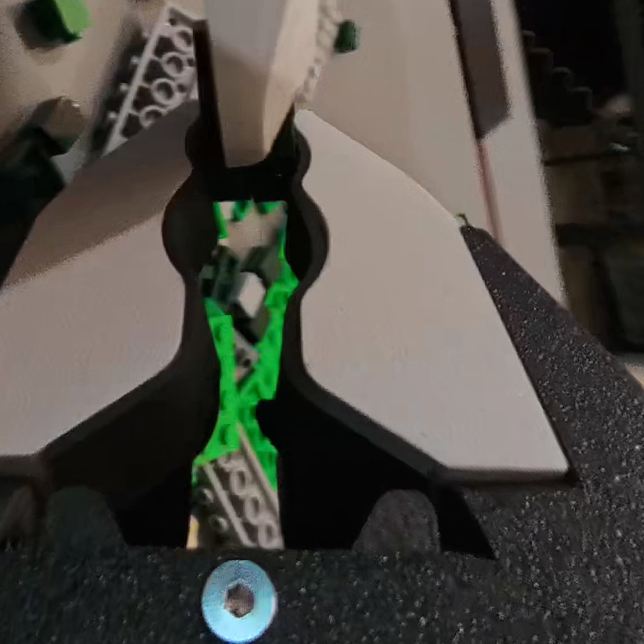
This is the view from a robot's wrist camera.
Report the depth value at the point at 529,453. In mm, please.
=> 72
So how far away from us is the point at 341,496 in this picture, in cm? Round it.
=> 8
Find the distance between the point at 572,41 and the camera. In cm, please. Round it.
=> 145
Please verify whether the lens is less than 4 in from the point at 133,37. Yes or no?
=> No
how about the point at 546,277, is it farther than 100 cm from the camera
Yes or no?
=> No
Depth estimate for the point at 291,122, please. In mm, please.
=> 108
